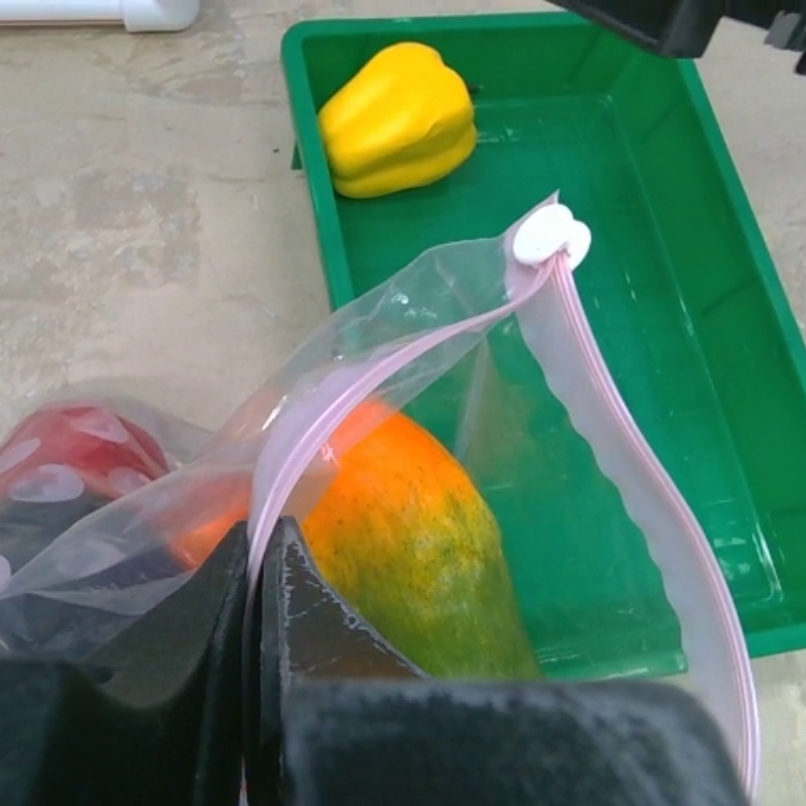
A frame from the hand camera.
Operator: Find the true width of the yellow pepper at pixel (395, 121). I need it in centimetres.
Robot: About 8.2 cm
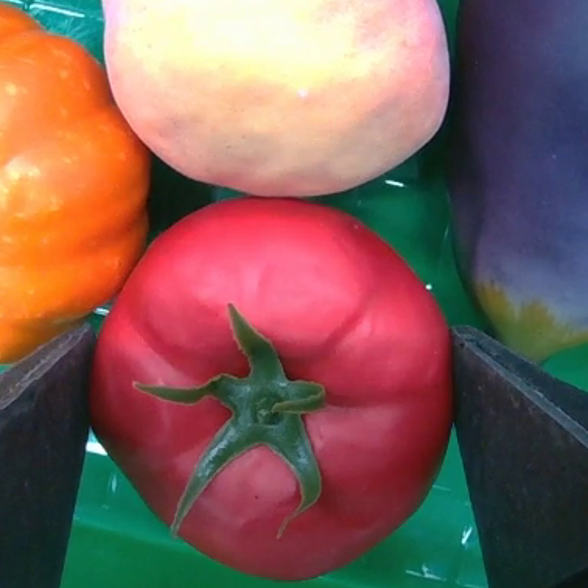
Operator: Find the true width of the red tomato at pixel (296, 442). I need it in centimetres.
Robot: About 7.2 cm
